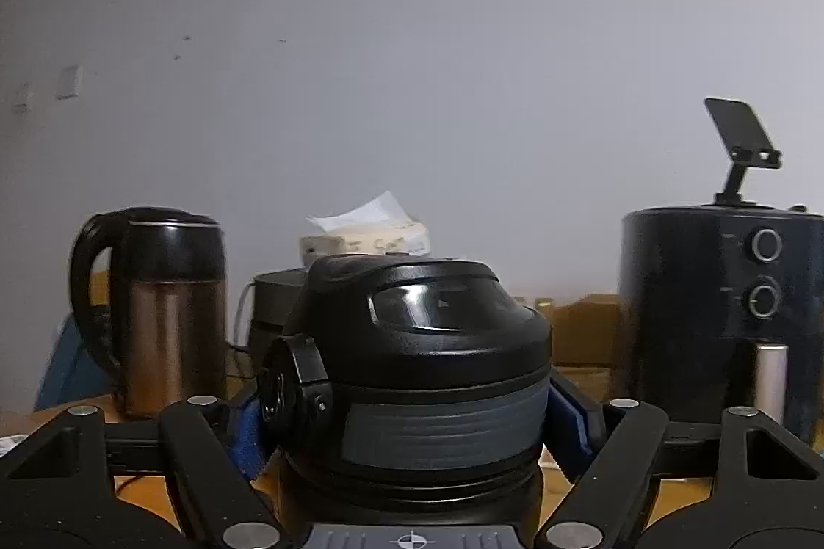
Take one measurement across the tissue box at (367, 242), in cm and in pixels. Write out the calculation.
Actual size ≈ 14.3 cm
Edge pixels: (300, 250), (428, 236)
Apparent size = √((428 − 300)² + (250 − 236)²) = 129 px
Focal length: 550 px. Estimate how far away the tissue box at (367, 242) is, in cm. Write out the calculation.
Distance = focal length × actual size / apparent size = 550 × 14.3 / 129 = 61.0 cm
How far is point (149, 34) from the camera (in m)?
1.147
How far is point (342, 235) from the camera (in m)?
0.562
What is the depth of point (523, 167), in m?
0.960
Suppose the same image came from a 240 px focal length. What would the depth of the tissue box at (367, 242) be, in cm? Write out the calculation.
Distance = focal length × actual size / apparent size = 240 × 14.3 / 129 = 26.6 cm
